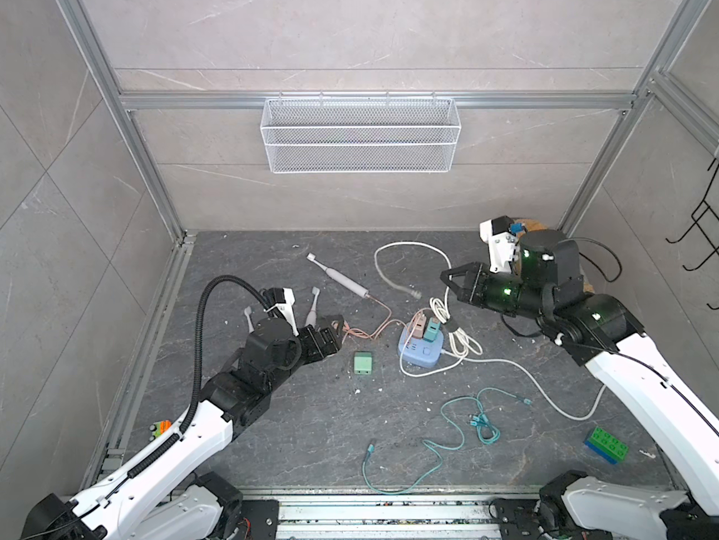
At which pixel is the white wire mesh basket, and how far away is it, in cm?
(386, 141), 90.0 cm
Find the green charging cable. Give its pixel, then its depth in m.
(510, 393), 0.913 m
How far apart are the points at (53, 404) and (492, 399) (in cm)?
88.8
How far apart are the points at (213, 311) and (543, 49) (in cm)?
98.6
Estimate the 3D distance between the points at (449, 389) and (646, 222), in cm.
60.3
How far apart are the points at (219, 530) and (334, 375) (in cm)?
37.7
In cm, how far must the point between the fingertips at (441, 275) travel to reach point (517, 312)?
15.8
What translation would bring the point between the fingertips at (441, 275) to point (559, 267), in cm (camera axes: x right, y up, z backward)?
10.0, 1.4, 20.7
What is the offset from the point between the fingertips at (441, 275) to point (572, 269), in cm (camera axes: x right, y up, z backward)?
12.3, 1.2, 19.5
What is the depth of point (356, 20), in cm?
81.8
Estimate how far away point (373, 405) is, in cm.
90.0
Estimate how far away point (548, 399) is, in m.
0.902
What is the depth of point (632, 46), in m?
0.863
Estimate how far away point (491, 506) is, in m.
0.764
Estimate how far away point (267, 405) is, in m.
0.608
